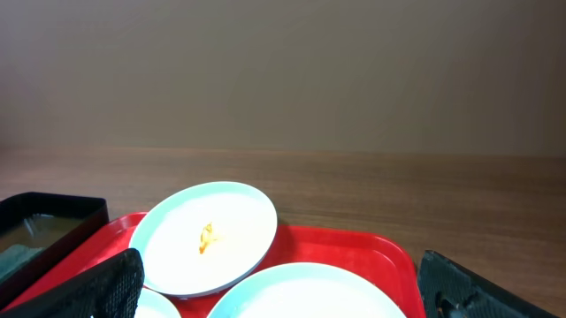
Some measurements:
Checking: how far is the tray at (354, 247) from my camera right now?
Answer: Its depth is about 353 millimetres.
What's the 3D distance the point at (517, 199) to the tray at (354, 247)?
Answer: The distance is about 280 millimetres.
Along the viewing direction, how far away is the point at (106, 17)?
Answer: It's 588 millimetres away.
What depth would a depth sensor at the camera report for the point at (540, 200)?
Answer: I'd estimate 419 millimetres.
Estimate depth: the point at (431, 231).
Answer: 375 millimetres.
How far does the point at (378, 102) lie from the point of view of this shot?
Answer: That's 560 millimetres.
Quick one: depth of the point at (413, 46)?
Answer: Maybe 506 millimetres.
